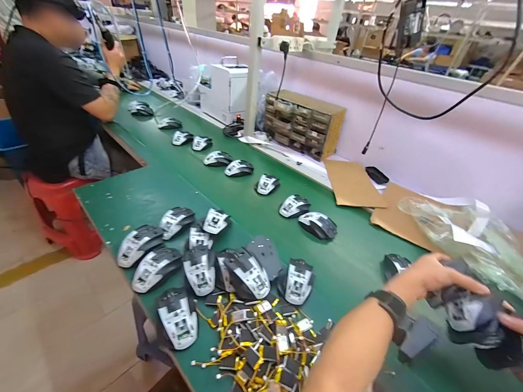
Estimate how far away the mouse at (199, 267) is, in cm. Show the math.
Endpoints: (198, 245), (201, 296)
Actual size ≈ 11.5 cm
Size in the image = √((201 - 198)² + (296 - 245)²) = 51 px
Focal length ≈ 230 px
Distance from the camera = focal length × actual size / size in the image = 230 × 11.5 / 51 = 51.9 cm
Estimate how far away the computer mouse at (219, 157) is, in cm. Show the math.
Endpoints: (203, 159), (233, 159)
Actual size ≈ 12.3 cm
Size in the image = 233 - 203 = 30 px
Distance from the camera = focal length × actual size / size in the image = 230 × 12.3 / 30 = 94.3 cm
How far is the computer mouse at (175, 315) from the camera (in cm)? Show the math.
Endpoints: (170, 288), (185, 349)
Actual size ≈ 12.0 cm
Size in the image = √((185 - 170)² + (349 - 288)²) = 63 px
Distance from the camera = focal length × actual size / size in the image = 230 × 12.0 / 63 = 43.8 cm
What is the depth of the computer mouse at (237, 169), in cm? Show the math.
Endpoints: (224, 172), (253, 167)
Actual size ≈ 11.8 cm
Size in the image = √((253 - 224)² + (172 - 167)²) = 29 px
Distance from the camera = focal length × actual size / size in the image = 230 × 11.8 / 29 = 93.6 cm
